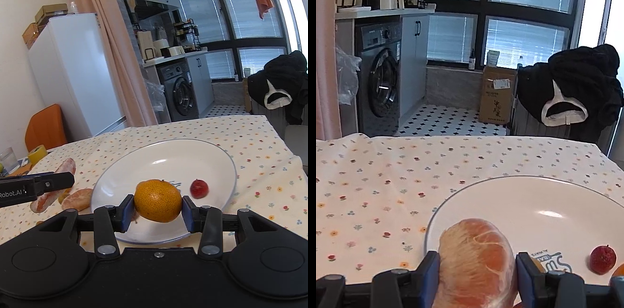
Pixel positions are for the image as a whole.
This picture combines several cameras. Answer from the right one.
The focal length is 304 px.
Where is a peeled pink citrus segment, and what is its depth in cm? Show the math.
Position in the image: (474, 261)
Edges: (439, 281), (513, 301)
Apparent size = sqrt((513 - 439)^2 + (301 - 281)^2) = 77 px
Real size ≈ 3.2 cm
Depth = focal length * real size / apparent size = 304 * 3.2 / 77 = 12.6 cm
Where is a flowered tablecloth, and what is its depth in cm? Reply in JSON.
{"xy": [320, 192], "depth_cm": 30.6}
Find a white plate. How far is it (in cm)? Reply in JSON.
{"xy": [547, 209], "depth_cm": 29.8}
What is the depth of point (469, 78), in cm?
254.2
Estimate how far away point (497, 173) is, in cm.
38.4
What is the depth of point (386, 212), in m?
0.295
